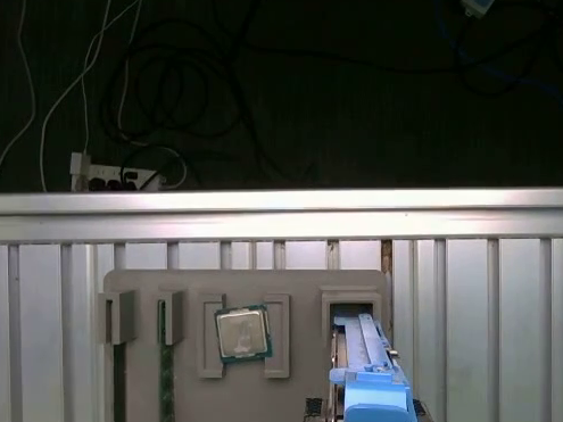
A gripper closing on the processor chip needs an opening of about 4 cm.
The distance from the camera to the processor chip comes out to 31 cm.
